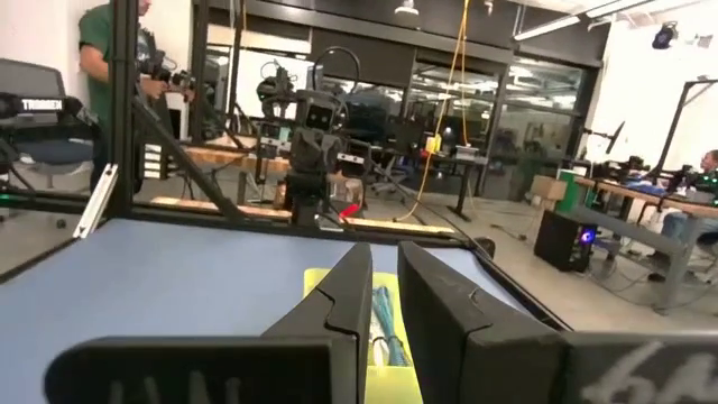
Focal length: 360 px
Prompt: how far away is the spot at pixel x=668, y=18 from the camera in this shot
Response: approximately 4.02 meters

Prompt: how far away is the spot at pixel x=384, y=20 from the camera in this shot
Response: approximately 4.09 meters

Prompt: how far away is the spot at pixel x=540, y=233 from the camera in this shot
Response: approximately 3.27 meters

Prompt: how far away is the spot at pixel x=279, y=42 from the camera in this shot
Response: approximately 3.91 meters

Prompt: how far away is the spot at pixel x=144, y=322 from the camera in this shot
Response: approximately 0.40 meters

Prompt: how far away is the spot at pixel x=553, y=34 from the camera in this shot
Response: approximately 4.55 meters

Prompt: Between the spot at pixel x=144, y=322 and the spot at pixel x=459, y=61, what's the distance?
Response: approximately 4.65 meters

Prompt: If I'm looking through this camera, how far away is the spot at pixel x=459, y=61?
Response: approximately 4.42 meters

